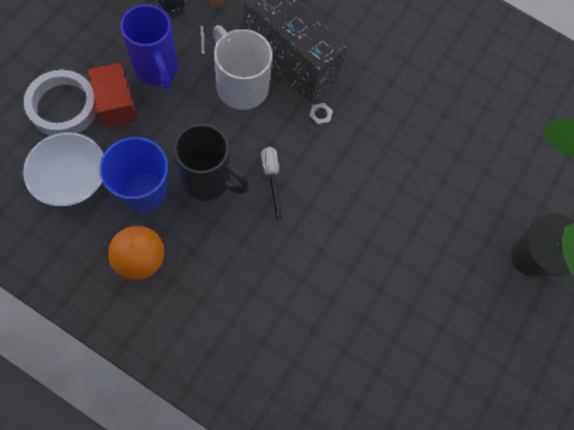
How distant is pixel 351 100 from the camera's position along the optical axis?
89.8 cm

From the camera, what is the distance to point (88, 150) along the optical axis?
0.82m

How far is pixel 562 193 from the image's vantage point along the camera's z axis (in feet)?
2.89

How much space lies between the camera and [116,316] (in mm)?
774

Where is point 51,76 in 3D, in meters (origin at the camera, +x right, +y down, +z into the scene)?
(-0.346, -0.204, 0.841)

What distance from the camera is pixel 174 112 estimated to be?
86.7cm

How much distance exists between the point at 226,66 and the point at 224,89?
68mm

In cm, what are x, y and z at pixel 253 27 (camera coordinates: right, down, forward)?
(-5.2, -28.5, 85.7)

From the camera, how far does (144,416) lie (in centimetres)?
140.9

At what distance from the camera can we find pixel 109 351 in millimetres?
760

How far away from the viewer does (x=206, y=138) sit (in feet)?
2.56

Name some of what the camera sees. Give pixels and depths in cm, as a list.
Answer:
- cup (136, 172): 82.2 cm
- mug (241, 62): 89.3 cm
- box (113, 95): 81.0 cm
